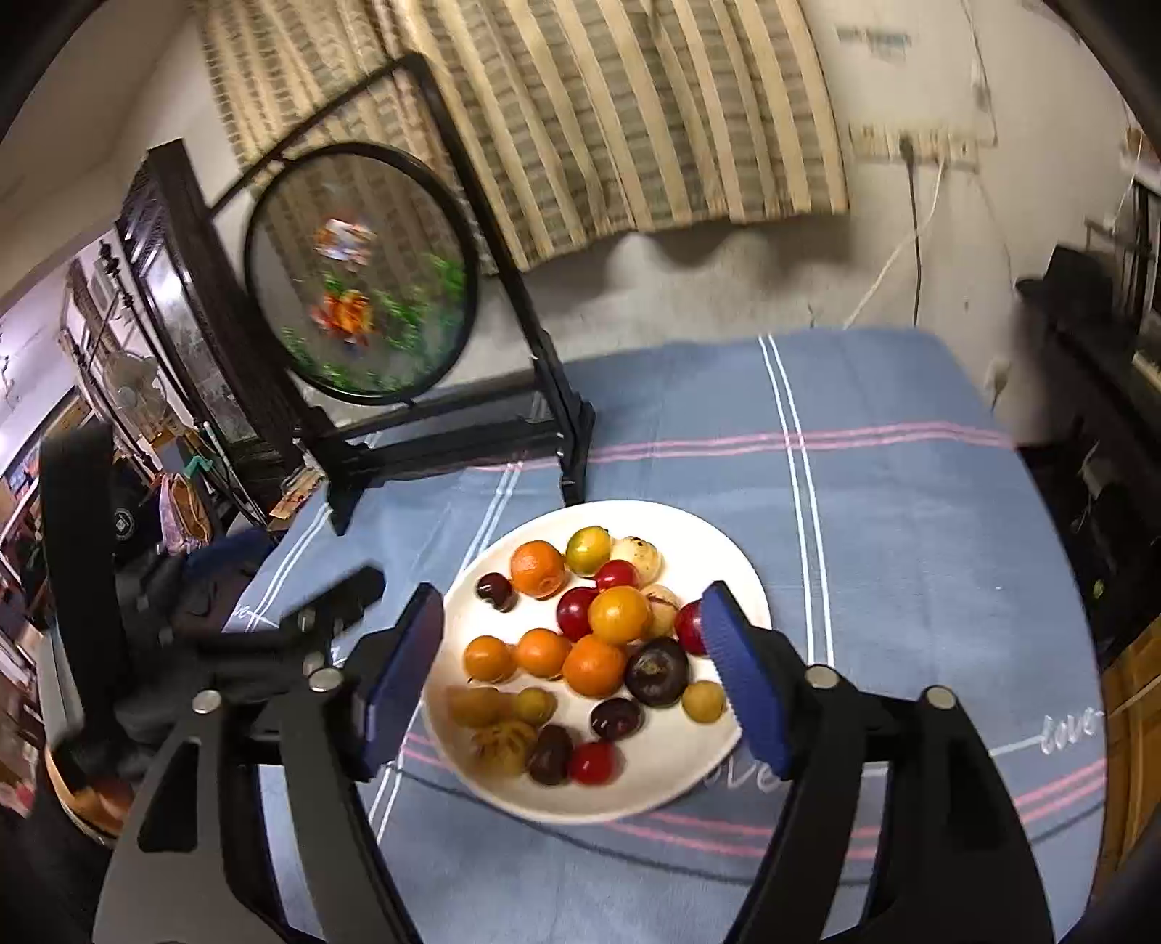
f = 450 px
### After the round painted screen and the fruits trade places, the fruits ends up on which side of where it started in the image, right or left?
left

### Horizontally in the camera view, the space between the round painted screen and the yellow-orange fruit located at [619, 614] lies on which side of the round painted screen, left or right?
right

